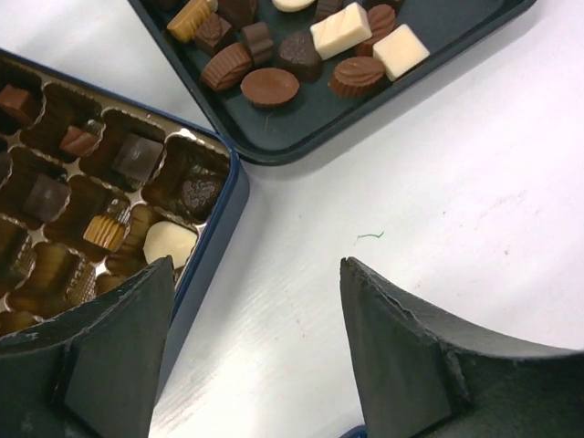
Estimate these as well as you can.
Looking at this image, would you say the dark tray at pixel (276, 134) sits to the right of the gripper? Yes.
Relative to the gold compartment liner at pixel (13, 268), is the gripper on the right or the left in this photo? Right.
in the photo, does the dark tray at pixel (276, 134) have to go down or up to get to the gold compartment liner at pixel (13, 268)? Down.
